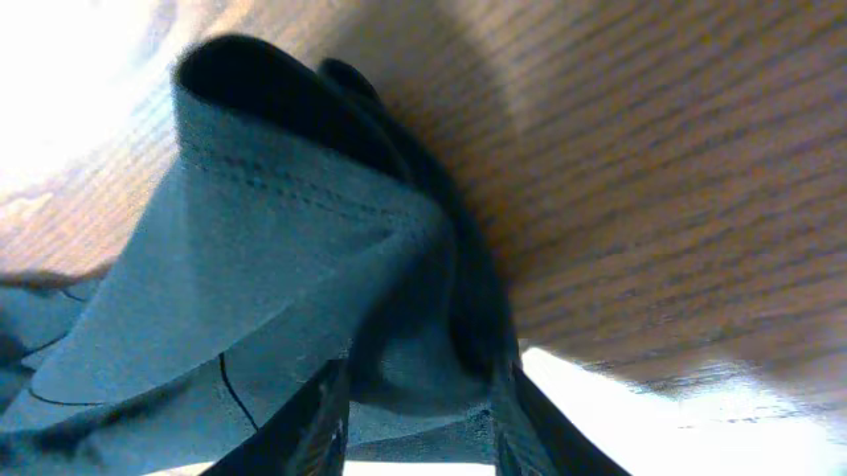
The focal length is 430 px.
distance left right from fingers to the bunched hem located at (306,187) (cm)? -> Left 2.0 cm
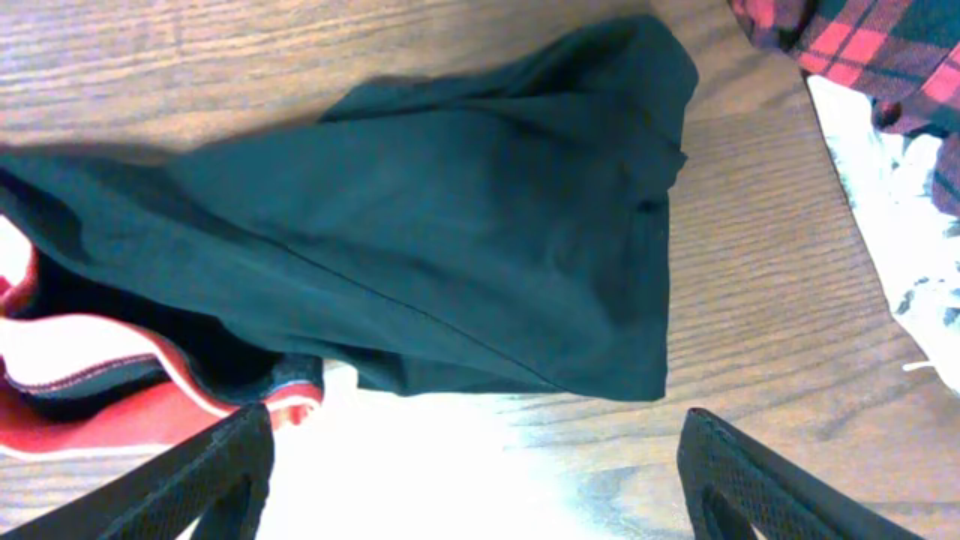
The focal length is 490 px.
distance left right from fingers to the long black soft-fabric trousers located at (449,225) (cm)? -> Left 1.3 cm
